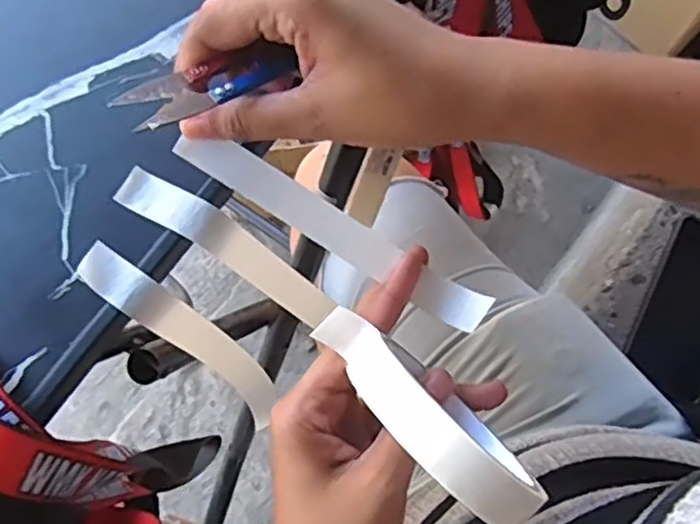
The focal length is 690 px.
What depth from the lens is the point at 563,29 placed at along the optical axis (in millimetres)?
538

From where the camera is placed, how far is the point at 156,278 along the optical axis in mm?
301

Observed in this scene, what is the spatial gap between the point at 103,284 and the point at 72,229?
0.031 meters

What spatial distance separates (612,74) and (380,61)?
0.098 metres

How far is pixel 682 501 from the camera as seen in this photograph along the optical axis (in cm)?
22.5

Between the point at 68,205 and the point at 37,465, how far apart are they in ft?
0.364

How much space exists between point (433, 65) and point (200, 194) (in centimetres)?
11.6

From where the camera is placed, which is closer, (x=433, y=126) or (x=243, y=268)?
(x=433, y=126)

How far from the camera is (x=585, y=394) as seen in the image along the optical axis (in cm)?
48.8

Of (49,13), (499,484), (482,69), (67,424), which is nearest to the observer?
(499,484)

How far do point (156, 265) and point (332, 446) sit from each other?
0.354 feet

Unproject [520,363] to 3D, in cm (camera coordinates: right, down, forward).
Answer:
(12.5, 7.5, 50.8)

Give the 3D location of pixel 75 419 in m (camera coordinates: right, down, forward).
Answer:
(-0.381, 0.218, 0.962)

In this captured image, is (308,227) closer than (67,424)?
Yes

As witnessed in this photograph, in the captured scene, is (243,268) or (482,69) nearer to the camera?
(482,69)

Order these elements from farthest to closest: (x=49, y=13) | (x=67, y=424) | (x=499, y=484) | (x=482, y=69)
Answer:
(x=67, y=424) > (x=49, y=13) > (x=482, y=69) > (x=499, y=484)

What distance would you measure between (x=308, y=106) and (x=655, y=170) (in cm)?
15.6

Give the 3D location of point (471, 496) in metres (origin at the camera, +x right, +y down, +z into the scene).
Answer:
(0.041, 0.079, 0.235)

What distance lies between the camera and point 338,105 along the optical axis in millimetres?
275

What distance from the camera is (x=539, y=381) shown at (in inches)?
19.54

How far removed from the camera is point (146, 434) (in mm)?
968

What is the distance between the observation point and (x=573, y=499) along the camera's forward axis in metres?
0.330

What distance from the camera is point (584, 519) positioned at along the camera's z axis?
319mm
